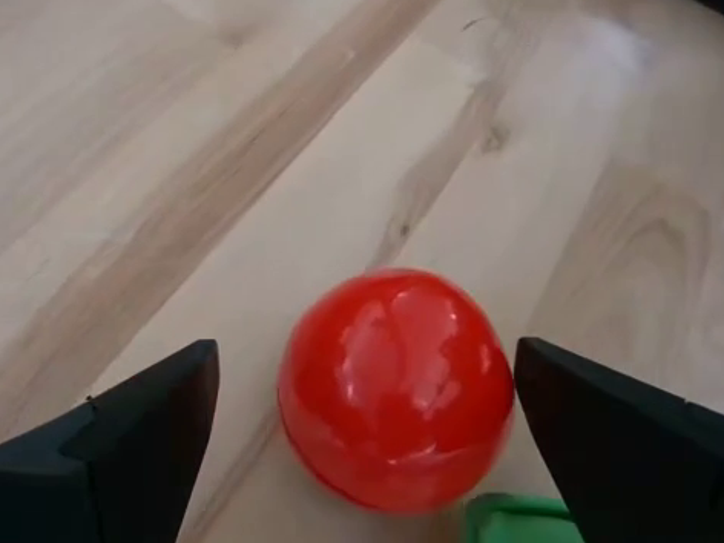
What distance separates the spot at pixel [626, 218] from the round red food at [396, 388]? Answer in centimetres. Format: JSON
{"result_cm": 12.9}
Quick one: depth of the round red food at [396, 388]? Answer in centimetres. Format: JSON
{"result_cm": 9.5}
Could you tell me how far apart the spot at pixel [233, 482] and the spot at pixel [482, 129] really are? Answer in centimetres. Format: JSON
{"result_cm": 14.4}
